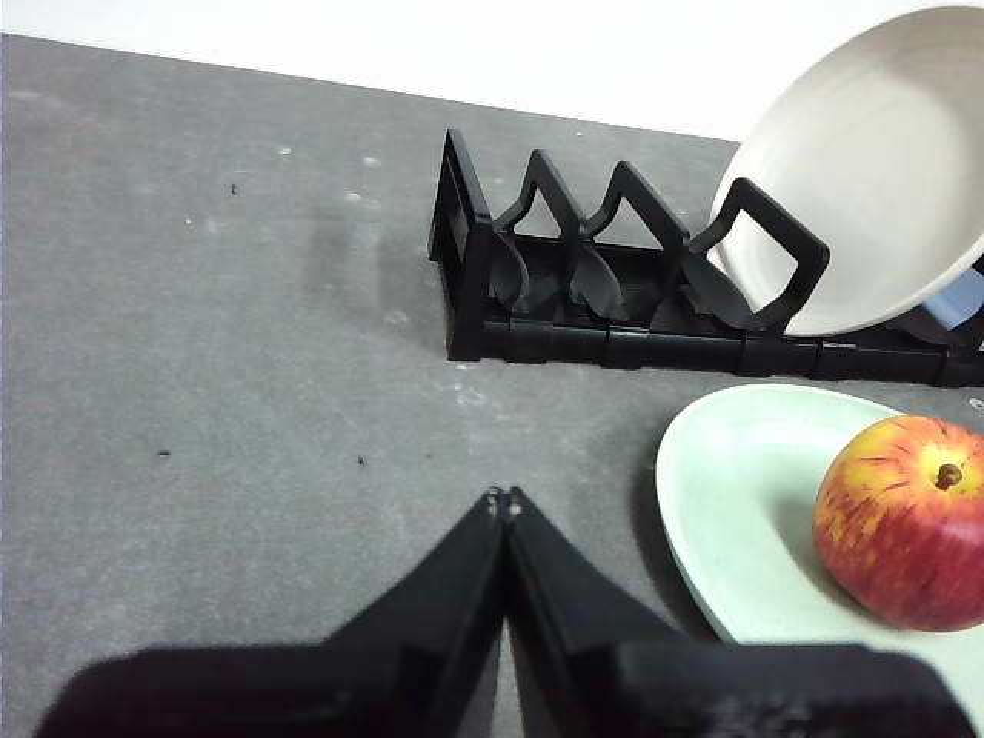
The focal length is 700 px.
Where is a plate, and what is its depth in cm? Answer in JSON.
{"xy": [869, 149], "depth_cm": 42.0}
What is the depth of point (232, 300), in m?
0.350
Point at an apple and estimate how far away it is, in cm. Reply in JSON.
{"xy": [900, 500], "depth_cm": 23.4}
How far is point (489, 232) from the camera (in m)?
0.323
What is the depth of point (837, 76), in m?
0.441
